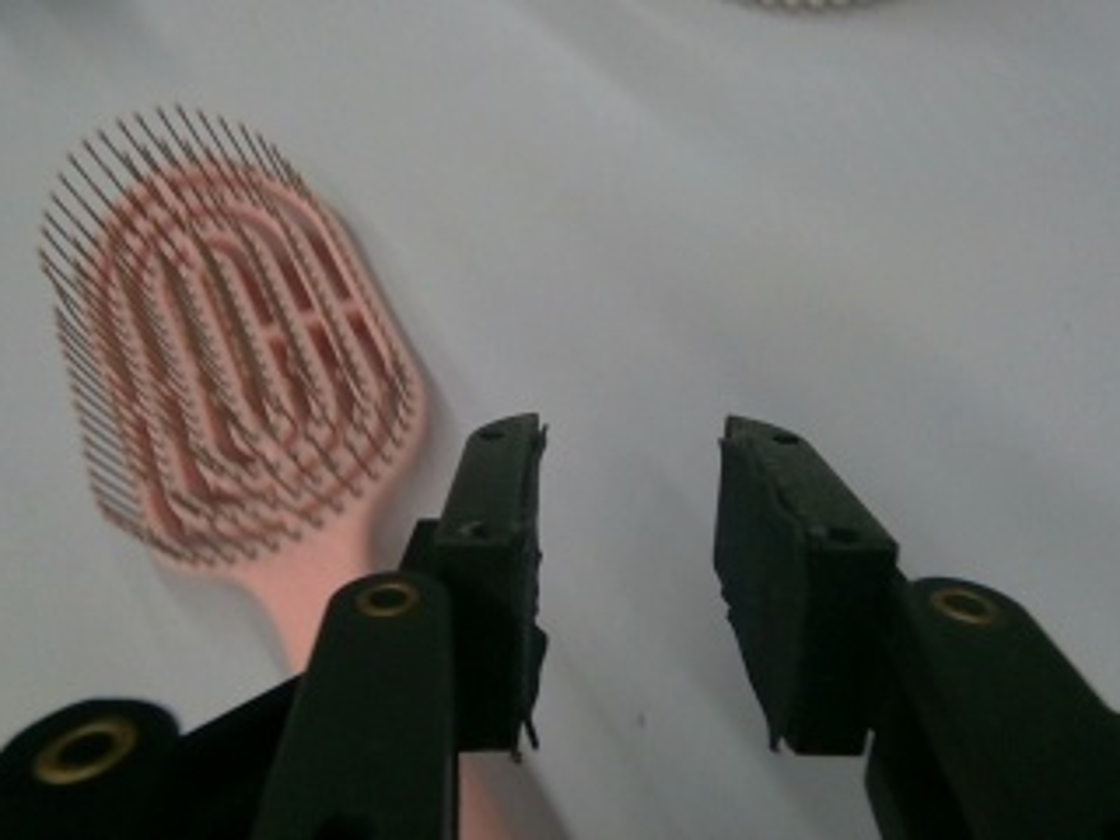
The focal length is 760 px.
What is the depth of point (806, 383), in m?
0.18
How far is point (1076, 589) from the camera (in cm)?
15.0
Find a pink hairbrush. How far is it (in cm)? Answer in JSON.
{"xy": [250, 397], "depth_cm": 17.4}
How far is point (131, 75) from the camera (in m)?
0.25
